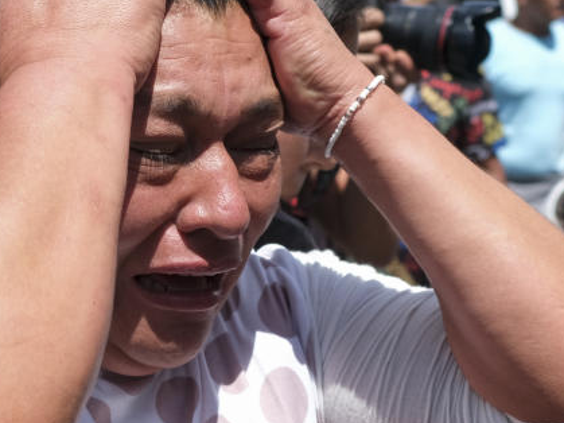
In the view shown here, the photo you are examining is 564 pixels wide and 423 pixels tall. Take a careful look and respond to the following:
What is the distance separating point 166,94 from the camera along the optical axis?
47.3 inches

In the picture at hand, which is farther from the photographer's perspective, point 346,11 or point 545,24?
point 545,24

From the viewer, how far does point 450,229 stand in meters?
1.30

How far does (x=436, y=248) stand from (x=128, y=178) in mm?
335

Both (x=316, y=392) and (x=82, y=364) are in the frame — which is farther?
(x=316, y=392)

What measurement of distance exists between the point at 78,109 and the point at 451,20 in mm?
1607

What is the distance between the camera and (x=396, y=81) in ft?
8.68

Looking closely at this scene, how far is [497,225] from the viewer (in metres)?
1.31

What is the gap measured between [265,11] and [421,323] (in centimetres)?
42

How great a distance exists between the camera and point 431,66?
2593 millimetres

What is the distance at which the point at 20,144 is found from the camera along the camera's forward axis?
3.37 feet

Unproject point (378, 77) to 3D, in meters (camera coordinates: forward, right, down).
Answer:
(1.40, 0.11, -0.15)

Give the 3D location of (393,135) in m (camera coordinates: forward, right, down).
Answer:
(1.35, 0.12, -0.08)

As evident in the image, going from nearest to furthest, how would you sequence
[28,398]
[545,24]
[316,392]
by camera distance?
[28,398]
[316,392]
[545,24]

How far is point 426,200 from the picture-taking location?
1315 millimetres

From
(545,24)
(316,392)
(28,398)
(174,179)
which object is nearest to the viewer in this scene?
(28,398)

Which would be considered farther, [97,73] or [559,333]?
[559,333]

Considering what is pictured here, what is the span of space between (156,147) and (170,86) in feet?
0.20

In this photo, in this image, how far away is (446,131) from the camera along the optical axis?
3.79 m

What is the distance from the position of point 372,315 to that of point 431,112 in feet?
7.29

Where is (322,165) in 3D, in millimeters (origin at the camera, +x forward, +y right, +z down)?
(1937, 63, -72)

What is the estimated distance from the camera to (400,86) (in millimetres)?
2707

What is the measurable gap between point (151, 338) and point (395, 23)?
149 centimetres
